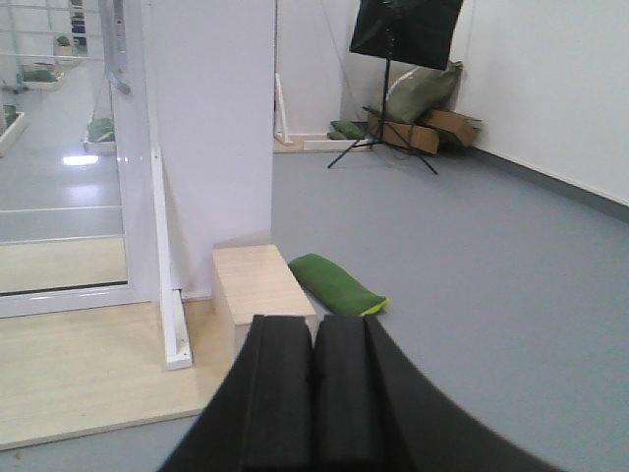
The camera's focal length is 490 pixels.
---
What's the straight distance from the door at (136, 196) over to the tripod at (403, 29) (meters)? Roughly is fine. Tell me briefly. About 2.8 meters, straight-line.
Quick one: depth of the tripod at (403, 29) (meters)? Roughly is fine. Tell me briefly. 3.7 meters, roughly.
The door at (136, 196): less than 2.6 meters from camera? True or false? true
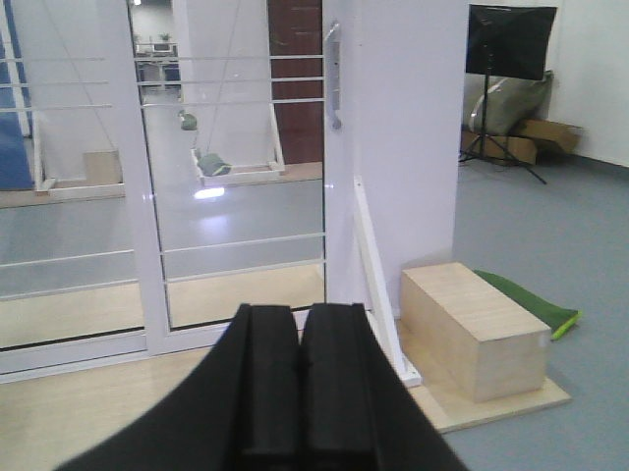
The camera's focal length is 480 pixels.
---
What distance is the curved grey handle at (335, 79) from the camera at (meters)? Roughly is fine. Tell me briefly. Roughly 1.5 meters.
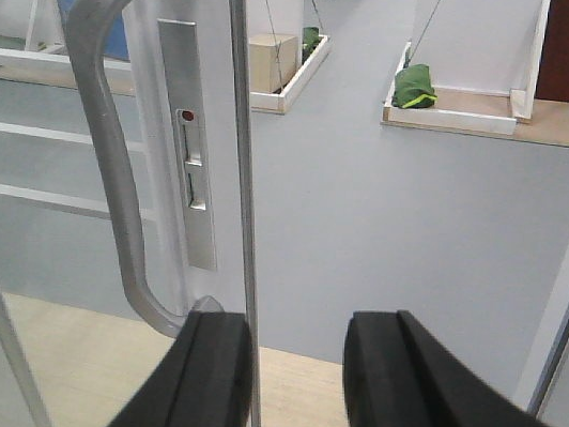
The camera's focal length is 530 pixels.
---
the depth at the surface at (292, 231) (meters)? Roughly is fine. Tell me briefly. Approximately 1.8 meters.
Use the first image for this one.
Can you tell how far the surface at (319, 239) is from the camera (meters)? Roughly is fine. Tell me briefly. 2.4 meters.
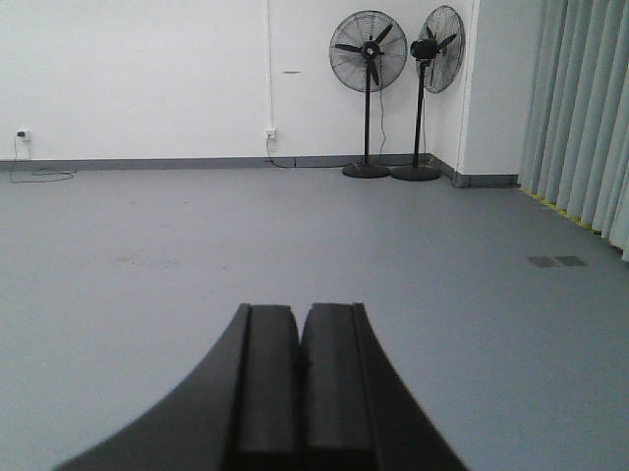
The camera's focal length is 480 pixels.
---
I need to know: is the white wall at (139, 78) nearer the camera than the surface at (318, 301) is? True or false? false
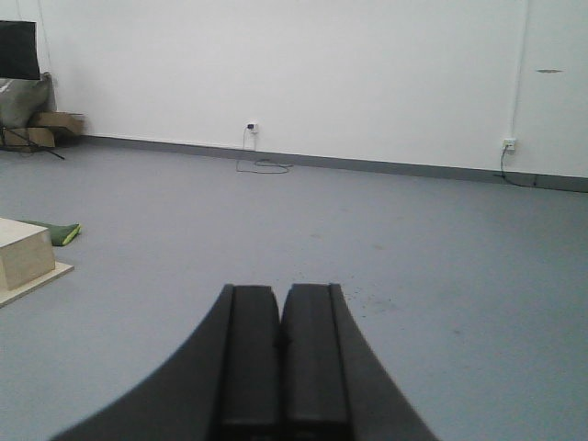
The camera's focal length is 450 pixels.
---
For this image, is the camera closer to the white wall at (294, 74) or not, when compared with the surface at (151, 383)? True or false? false
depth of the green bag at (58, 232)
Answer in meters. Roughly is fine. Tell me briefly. Roughly 2.4 meters.
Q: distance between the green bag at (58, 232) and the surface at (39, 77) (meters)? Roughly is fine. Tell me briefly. Approximately 2.7 meters.
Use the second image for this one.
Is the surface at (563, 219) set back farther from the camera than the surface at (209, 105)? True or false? true
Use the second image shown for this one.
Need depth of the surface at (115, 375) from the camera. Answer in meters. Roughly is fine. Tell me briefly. Somewhere near 1.5 meters.
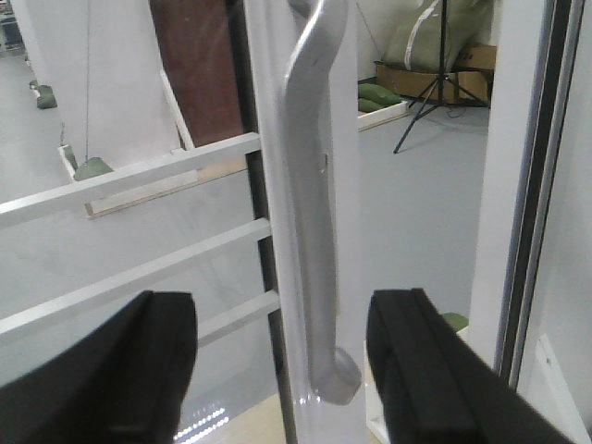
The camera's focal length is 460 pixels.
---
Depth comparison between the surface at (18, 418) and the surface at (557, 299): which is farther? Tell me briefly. The surface at (557, 299) is the farther one.
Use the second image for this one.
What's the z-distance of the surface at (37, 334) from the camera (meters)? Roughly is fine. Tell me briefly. Somewhere near 1.5 meters.
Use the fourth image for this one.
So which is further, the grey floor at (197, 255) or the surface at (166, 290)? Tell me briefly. The more distant is the grey floor at (197, 255).
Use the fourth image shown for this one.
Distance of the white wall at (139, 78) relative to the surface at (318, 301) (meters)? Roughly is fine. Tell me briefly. Just about 2.9 meters.
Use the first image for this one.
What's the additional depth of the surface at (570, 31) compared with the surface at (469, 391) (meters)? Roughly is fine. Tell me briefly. The surface at (570, 31) is farther by 1.8 meters.
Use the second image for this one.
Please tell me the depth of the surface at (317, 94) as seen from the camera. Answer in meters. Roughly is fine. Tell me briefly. It's roughly 1.5 meters from the lens.
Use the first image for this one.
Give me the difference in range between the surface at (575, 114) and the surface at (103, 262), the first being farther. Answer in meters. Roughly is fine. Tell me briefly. Around 1.6 meters, I think.
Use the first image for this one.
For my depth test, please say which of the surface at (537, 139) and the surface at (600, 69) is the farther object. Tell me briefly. It's the surface at (537, 139).
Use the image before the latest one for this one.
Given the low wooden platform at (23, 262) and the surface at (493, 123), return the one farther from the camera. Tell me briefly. That would be the surface at (493, 123).
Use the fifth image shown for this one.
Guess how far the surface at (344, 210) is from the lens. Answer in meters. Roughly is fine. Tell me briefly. I'd estimate 2.8 meters.
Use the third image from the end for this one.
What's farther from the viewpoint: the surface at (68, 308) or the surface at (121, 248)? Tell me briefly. The farther one is the surface at (121, 248).
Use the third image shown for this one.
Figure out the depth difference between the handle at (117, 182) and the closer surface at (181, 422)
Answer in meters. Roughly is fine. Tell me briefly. It's 0.3 meters deeper.
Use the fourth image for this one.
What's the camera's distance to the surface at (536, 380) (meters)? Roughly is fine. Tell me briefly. Close to 1.5 meters.
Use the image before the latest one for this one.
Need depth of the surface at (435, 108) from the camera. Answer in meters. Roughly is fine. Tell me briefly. The depth is 3.4 meters.
